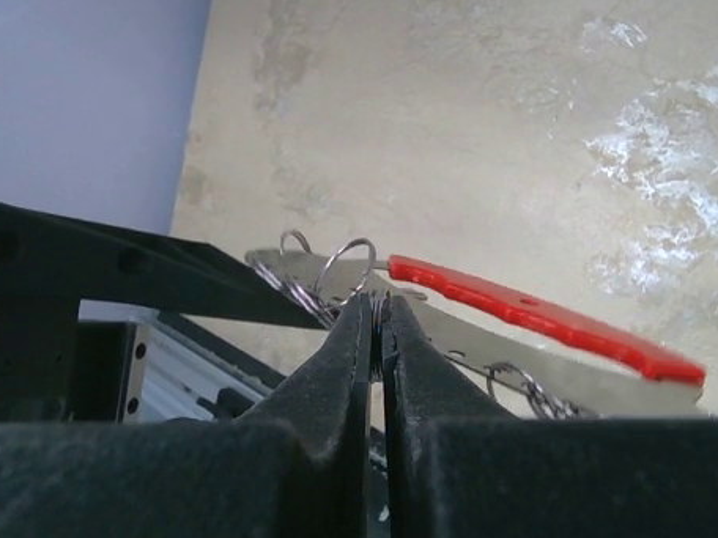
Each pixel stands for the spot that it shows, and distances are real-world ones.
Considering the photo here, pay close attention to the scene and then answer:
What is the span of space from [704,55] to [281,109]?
39.5 centimetres

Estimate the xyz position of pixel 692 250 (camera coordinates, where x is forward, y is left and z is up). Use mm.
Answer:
(374, -208, 11)

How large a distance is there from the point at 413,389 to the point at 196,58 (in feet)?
2.393

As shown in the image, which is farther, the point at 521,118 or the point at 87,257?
the point at 521,118

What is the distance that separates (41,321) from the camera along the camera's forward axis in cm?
17.5

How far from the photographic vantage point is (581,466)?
1.30 inches

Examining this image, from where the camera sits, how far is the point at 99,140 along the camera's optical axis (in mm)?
684

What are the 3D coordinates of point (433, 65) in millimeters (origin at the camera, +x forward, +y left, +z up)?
(505, -62, 169)

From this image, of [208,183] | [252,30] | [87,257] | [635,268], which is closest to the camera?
[87,257]

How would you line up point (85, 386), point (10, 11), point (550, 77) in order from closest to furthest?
1. point (85, 386)
2. point (550, 77)
3. point (10, 11)

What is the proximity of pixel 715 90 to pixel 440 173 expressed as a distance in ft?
0.681

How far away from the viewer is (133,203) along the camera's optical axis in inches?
28.86

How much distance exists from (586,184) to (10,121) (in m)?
0.544

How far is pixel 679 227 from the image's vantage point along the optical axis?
379 mm

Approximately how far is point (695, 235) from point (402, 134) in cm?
24.9

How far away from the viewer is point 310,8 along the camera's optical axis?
23.68 inches

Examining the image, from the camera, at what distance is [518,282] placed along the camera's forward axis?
453 mm

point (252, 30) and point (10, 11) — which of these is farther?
point (252, 30)

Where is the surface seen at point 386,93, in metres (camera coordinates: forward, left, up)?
(0.538, -0.024, 0.154)

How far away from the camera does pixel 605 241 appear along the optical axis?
1.347ft

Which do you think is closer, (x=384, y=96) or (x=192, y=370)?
(x=384, y=96)

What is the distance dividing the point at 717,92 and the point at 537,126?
0.394 ft

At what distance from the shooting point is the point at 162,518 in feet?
0.107
